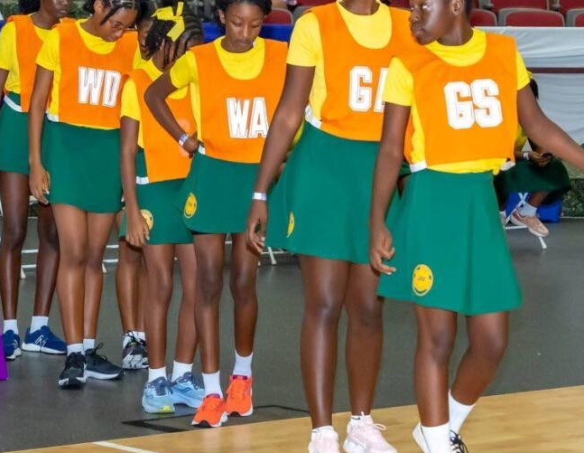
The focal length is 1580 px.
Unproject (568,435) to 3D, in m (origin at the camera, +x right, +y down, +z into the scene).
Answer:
(1.00, 0.76, 5.76)

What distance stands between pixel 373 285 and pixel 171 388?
139 cm

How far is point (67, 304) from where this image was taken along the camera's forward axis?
6906 mm

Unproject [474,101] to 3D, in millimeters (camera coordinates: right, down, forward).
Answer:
(532, -363, 4598)

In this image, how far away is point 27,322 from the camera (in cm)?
859

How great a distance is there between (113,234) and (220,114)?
6.52 metres

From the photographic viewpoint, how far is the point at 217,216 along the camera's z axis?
19.2ft

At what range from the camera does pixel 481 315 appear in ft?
15.3

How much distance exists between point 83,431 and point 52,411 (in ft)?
1.37

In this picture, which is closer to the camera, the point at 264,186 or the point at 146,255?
the point at 264,186

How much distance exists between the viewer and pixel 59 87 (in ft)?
22.5

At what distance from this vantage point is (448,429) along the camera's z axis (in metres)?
4.66

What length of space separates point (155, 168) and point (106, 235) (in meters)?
0.67

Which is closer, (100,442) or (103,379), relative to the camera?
(100,442)

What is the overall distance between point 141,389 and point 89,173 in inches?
37.5

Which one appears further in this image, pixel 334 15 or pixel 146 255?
pixel 146 255

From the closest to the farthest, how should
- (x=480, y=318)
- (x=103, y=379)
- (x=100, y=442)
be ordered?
(x=480, y=318) < (x=100, y=442) < (x=103, y=379)

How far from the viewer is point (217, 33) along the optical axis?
1111cm

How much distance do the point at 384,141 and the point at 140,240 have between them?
69.3 inches

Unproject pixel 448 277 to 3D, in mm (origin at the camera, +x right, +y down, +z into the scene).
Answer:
(453, 147, 4589)

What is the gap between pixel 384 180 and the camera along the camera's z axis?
4.65 metres

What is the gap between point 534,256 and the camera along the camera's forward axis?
11.7 m

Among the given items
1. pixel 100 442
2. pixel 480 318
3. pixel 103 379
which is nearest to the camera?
pixel 480 318
